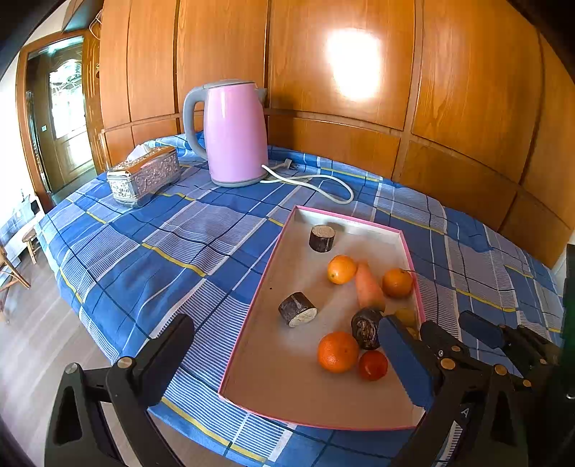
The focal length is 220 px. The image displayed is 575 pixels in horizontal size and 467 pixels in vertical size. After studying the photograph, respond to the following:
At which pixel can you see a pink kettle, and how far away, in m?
(234, 132), 0.405 m

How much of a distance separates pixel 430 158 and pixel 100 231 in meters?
0.79

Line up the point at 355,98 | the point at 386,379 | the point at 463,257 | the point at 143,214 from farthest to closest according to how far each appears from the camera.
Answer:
the point at 355,98, the point at 143,214, the point at 463,257, the point at 386,379

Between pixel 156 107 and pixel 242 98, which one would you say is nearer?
pixel 242 98

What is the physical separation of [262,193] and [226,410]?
0.40 metres

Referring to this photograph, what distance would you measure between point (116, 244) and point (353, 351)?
0.41 m

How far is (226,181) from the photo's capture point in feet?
1.55

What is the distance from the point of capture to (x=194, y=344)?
20.6cm

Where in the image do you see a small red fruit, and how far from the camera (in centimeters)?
(372,364), 17.3 centimeters

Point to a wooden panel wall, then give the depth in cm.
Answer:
(359, 89), 41.3 cm

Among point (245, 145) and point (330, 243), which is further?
point (245, 145)

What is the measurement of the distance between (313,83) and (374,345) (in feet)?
1.91

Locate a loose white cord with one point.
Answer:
(299, 183)

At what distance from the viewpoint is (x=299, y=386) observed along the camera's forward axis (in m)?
0.18

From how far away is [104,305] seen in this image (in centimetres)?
22.3

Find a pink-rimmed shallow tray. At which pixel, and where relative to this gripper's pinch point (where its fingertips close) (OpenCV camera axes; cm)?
(276, 253), offset (-1.1, -3.1, 14.8)

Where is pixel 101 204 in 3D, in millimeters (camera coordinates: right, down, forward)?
(-503, -124, 439)

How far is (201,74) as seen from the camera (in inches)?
20.38

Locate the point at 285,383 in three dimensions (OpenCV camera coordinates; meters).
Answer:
(0.000, 0.123, 0.178)

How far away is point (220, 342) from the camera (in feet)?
0.69

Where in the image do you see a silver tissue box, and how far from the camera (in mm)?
(143, 175), 406 mm

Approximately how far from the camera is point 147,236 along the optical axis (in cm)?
33.9

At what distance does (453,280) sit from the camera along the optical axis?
29.6cm
